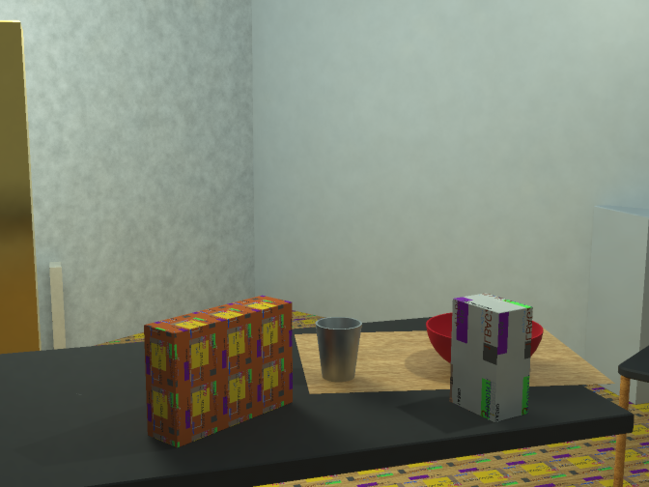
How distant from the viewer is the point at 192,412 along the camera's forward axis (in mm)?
1112

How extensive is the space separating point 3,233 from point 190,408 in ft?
4.150

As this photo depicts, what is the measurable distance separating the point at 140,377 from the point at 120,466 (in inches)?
12.93

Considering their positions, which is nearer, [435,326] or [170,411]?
[170,411]

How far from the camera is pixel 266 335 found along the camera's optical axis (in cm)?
120.0

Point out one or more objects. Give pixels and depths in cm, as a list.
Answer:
- cup (338, 347): 133.0 cm
- box (217, 368): 113.7 cm

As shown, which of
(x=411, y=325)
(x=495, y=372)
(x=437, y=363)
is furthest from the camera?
(x=411, y=325)

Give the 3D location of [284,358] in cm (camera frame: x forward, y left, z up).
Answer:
(123.5, 5.8, -16.5)

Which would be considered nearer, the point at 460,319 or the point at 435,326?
the point at 460,319

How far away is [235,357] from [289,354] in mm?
108

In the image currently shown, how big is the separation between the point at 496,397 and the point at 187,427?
0.421 m

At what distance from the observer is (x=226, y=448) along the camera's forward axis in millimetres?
1098

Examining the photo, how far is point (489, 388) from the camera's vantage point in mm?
1190

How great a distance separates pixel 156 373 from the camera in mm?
1107

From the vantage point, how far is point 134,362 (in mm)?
1439

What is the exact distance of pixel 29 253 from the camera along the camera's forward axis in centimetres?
220.2

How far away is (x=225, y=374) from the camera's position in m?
1.149

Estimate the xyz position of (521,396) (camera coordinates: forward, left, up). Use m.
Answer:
(1.207, -0.276, -0.215)
